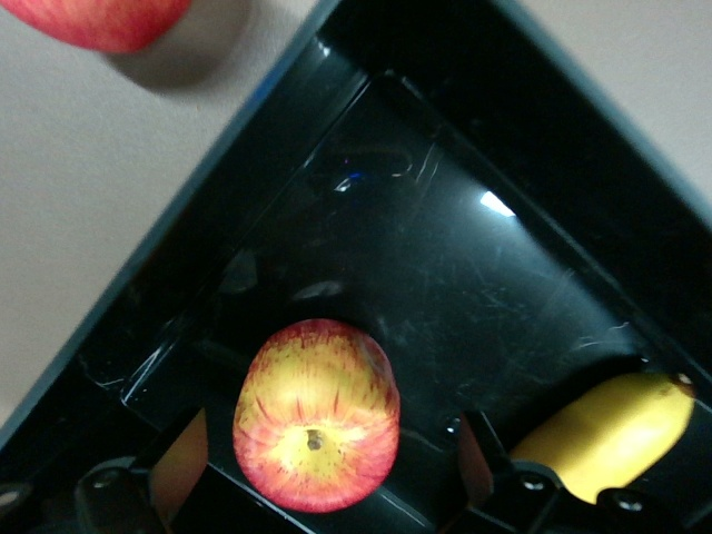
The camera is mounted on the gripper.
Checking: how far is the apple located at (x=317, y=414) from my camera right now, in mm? It's 157 mm away.
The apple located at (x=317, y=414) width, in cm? It measures about 6.4 cm.
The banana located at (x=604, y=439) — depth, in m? It's roughly 0.198 m from the lens.
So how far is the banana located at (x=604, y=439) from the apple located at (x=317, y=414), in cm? They're about 13.8 cm apart.
